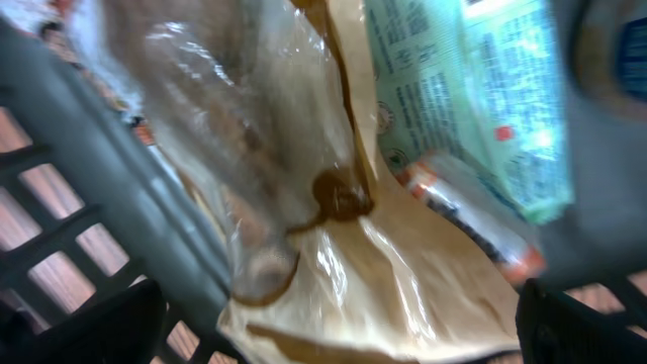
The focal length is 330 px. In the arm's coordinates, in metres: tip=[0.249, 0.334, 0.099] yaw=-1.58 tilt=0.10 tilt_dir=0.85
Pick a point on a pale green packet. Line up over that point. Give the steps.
Pale green packet: at (466, 52)
Spot straight below the gripper: (335, 192)
Gap right in the picture: about 0.044 m
Gap up in the picture: about 0.066 m
Picture right, in the arm's axes = (cos(yaw), sin(yaw)) = (cos(-1.58), sin(-1.58)) = (-0.009, -1.000)
Picture up, in the arm's axes = (-sin(yaw), cos(yaw)) = (1.000, -0.009)
Move = gap right * picture right + gap up * picture up = 0.044 * (-0.009, -1.000) + 0.066 * (1.000, -0.009) = (0.066, -0.045) m
Goal = tip + move = (0.249, 0.334) + (0.066, -0.045) = (0.315, 0.289) m
Length of the move = sqrt(0.066^2 + (-0.045)^2) = 0.080 m
Lined up already (within 0.02 m)? 0.080 >= 0.02, so no
